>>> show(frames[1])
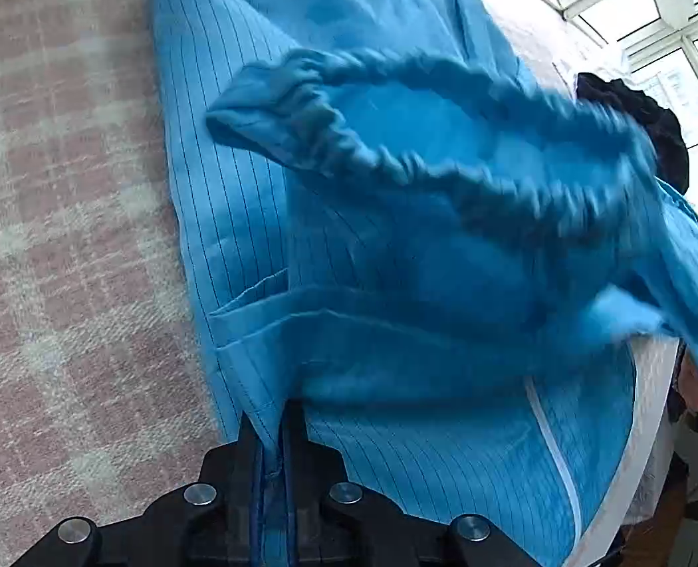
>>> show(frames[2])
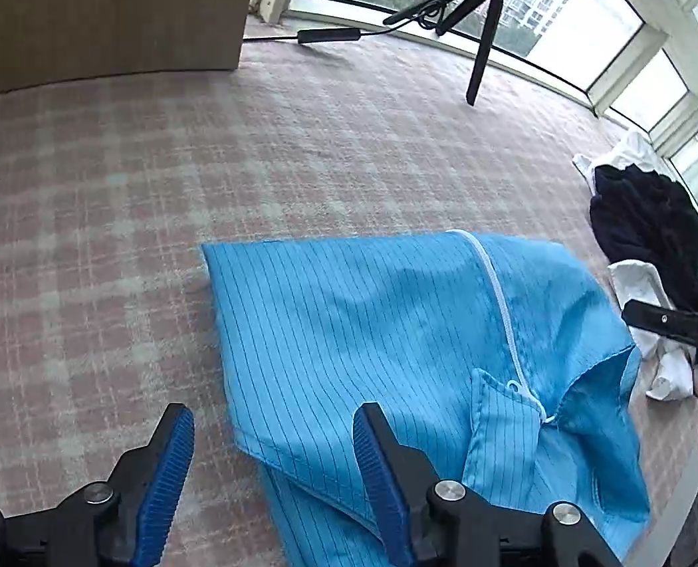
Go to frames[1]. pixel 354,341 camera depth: 11.9 cm
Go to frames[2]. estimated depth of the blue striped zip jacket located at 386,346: 19.9 cm
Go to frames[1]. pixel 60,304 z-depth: 10.9 cm
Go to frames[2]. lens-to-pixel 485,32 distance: 42.7 cm
